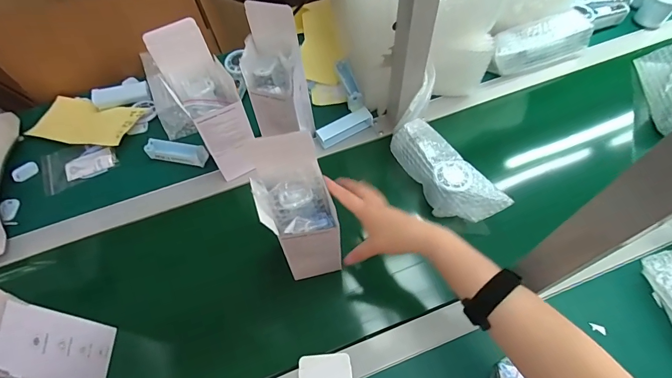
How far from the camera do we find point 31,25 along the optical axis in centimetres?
63.8

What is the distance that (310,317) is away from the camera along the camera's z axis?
0.786 meters

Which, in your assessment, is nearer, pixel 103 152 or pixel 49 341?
pixel 49 341

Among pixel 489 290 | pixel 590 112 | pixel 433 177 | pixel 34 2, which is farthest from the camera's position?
pixel 590 112

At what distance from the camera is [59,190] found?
2.095 feet

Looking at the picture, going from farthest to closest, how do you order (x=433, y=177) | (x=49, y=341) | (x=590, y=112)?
(x=590, y=112) > (x=433, y=177) > (x=49, y=341)

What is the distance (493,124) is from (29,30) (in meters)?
1.023

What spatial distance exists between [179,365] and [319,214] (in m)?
0.472

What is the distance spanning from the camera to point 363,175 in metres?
0.910

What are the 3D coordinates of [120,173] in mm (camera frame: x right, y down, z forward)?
(-384, -28, 662)

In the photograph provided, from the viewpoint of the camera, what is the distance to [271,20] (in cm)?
49.5

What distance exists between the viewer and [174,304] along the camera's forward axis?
71.5 cm

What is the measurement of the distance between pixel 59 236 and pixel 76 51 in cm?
34.0

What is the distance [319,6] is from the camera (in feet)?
2.504

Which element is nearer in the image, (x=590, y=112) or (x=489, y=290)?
(x=489, y=290)

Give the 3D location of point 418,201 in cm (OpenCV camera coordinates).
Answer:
(14.2, 2.1, 63.8)

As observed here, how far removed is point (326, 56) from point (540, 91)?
52.9cm

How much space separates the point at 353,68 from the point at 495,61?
0.849 feet

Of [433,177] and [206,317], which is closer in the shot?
[433,177]

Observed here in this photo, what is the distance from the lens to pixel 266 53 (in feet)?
1.744

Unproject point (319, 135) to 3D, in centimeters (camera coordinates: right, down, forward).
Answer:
(-2.8, -9.4, 64.5)

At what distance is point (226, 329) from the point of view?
0.745 m

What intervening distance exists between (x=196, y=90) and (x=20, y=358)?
351 mm
